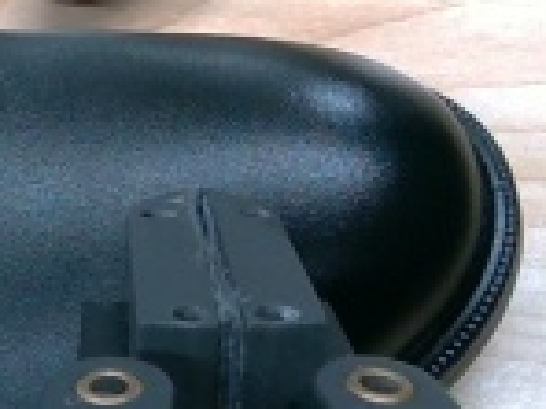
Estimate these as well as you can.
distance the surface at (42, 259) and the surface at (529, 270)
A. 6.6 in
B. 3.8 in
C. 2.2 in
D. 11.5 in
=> B
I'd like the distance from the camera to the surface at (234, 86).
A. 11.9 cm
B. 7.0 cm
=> A
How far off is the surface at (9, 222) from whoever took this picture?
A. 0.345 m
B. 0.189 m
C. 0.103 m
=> C
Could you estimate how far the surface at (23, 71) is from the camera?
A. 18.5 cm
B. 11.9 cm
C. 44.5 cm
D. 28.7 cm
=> B
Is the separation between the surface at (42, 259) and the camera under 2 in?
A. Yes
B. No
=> B
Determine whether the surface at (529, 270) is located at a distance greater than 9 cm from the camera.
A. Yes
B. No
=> A
